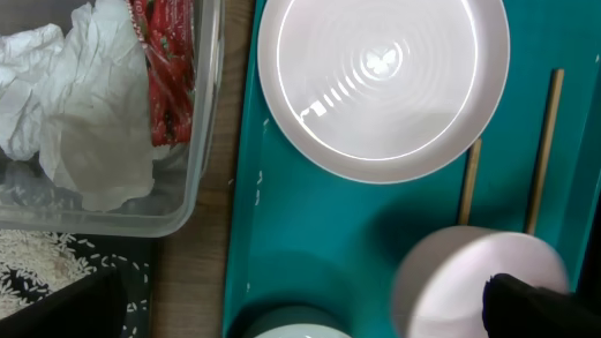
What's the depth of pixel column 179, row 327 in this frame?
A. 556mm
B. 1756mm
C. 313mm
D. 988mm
C. 313mm
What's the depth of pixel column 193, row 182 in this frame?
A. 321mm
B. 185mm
B. 185mm
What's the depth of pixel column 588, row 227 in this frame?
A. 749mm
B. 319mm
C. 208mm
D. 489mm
B. 319mm
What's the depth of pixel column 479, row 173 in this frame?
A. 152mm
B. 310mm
B. 310mm
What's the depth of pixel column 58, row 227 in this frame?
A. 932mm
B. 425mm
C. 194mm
C. 194mm
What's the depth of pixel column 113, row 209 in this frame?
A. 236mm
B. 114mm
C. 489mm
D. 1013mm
A. 236mm
